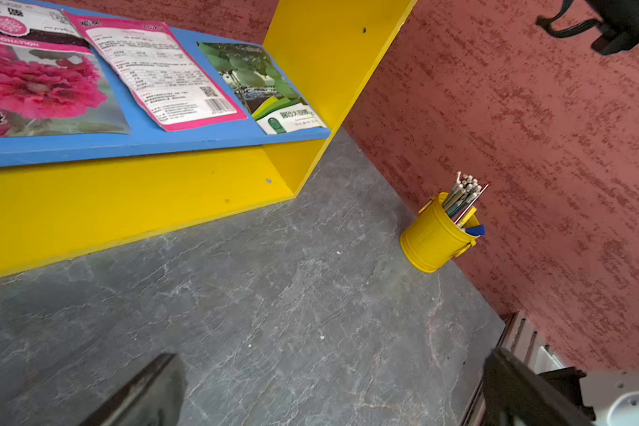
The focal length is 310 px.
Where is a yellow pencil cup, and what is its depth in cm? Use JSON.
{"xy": [436, 241], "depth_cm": 55.4}
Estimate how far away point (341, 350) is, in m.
0.40
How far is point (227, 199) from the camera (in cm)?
45.4
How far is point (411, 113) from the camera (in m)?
0.75
